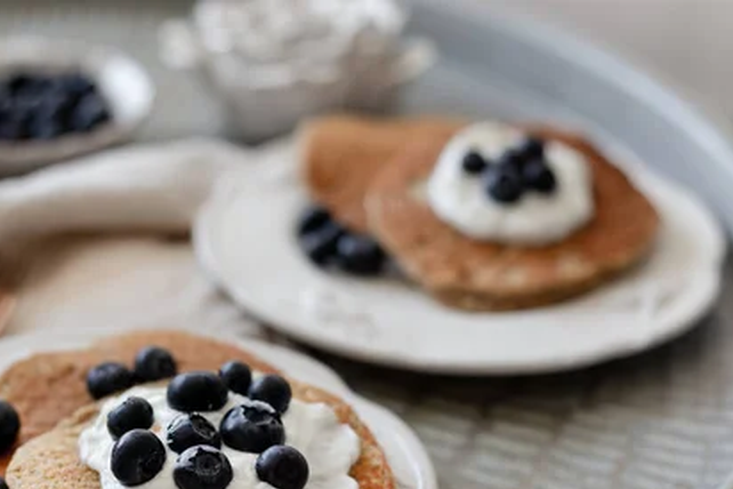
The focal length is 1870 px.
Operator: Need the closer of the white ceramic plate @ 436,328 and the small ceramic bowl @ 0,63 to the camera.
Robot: The white ceramic plate
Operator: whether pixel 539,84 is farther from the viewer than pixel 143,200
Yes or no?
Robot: Yes
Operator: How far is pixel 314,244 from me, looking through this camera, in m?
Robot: 0.711 m
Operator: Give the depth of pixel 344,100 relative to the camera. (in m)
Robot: 0.837 m
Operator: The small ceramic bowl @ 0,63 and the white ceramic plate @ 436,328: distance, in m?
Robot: 0.315 m
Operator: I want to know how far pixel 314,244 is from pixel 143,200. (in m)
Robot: 0.077 m
